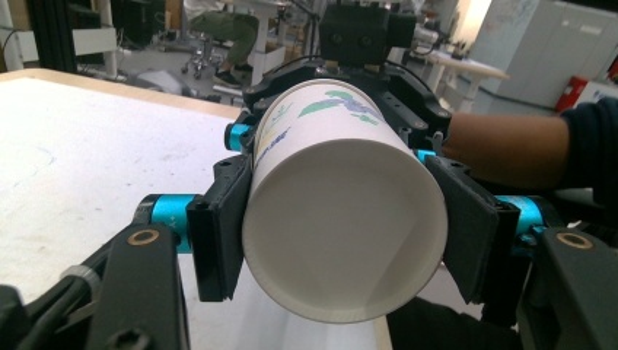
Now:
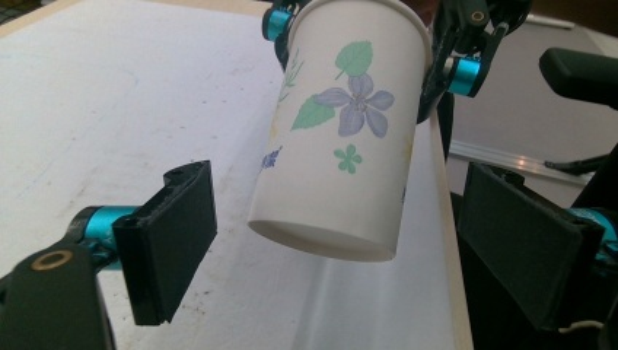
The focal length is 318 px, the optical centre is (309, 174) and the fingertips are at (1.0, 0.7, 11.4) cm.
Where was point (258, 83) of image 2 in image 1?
[190, 170]
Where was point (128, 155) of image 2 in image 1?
[23, 237]
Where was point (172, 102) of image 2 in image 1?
[91, 183]
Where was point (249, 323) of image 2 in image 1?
out of view
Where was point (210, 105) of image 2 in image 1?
[135, 188]
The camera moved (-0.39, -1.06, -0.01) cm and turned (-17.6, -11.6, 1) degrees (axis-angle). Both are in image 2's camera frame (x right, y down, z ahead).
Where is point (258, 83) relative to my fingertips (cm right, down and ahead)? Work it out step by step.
Same point in image 1: (190, 170)
Lens distortion: small
Without the rotation = (190, 170) rotated by (17.6, 11.6, -1) degrees = (255, 73)
Shift in y = 73 − 83 = -10 px
Pixels from centre = 73 − 174 = -101 px
Depth = (focal length × move down − pixels from centre × move ahead) ÷ shift = (318 × (-1.06) − (-101) × (-0.01)) ÷ (-10) = (-337.08 − 1.01) ÷ (-10) = -338.09 ÷ (-10) = 33.8 cm
Right of the camera = (x − centre x) × depth ÷ focal length = (258 − 309) × 33.8 ÷ 318 = -5.4 cm
Down from the camera = (y − centre y) × depth ÷ focal length = (83 − 174) × 33.8 ÷ 318 = -9.7 cm
From the fingertips = (right, down, depth) − fingertips = (-5.4, -9.7, 33.8) − (1.0, 0.7, 11.4) = (-6.4, -10.4, 22.4) cm
If I closed now, would that point be between the fingertips? no
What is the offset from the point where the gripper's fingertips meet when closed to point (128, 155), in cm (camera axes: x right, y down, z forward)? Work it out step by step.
Same point in image 1: (23, 237)
Lens distortion: small, but there's too little parallax to triangulate reliably
Depth ≈ 25.6 cm
Right of the camera = (x − centre x) × depth ÷ focal length = (128 − 309) × 25.6 ÷ 318 = -14.6 cm
Down from the camera = (y − centre y) × depth ÷ focal length = (155 − 174) × 25.6 ÷ 318 = -1.5 cm
From the fingertips = (right, down, depth) − fingertips = (-14.6, -1.5, 25.6) − (1.0, 0.7, 11.4) = (-15.6, -2.2, 14.2) cm
If I closed now, would that point be between the fingertips? no
